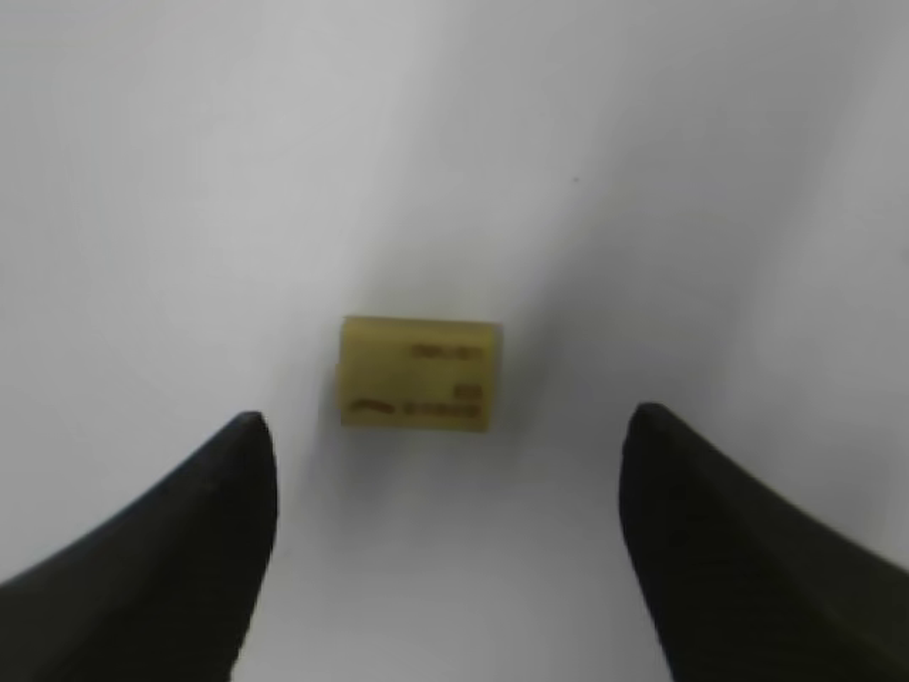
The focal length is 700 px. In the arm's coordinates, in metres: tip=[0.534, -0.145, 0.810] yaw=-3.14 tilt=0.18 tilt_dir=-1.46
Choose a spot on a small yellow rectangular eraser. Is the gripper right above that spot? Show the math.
Small yellow rectangular eraser: at (418, 372)
Going straight down, the gripper lands at: (450, 411)
Error right in the image ~ -0.007 m
Error up in the image ~ 0.008 m
Image right, in the arm's axes = (cos(yaw), sin(yaw)) = (cos(-3.14), sin(-3.14)) = (-1.000, -0.002)
Image up, in the arm's axes = (-sin(yaw), cos(yaw)) = (0.002, -1.000)
Move = error right * image right + error up * image up = -0.007 * (-1.000, -0.002) + 0.008 * (0.002, -1.000) = (0.007, -0.008) m
Target = tip + move = (0.534, -0.145) + (0.007, -0.008) = (0.541, -0.153) m
Distance to move = sqrt(0.007**2 + (-0.008)**2) = 0.011 m
Lined up (within 0.02 m)? 0.011 < 0.02, so yes
